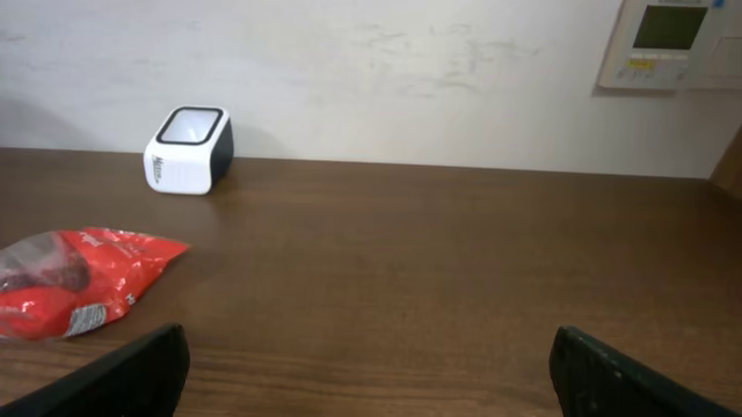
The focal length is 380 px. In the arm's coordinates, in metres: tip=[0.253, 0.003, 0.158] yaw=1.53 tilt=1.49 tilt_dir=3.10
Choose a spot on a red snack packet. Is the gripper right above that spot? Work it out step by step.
Red snack packet: at (80, 289)
Where the gripper would land: below the picture
Offset right in the picture ≈ -0.229 m
Offset up in the picture ≈ 0.163 m
Picture right, in the arm's axes = (cos(yaw), sin(yaw)) = (cos(1.53), sin(1.53)) = (0.041, 0.999)
Picture up, in the arm's axes = (-sin(yaw), cos(yaw)) = (-0.999, 0.041)
Move = offset right · picture right + offset up · picture up = -0.229 · (0.041, 0.999) + 0.163 · (-0.999, 0.041) = (-0.172, -0.222) m
New position = tip + move = (0.253, 0.003) + (-0.172, -0.222) = (0.081, -0.219) m
Distance to move = √((-0.172)² + (-0.222)²) = 0.281 m
Lined up (within 0.02 m)? 0.281 ≥ 0.02, so no
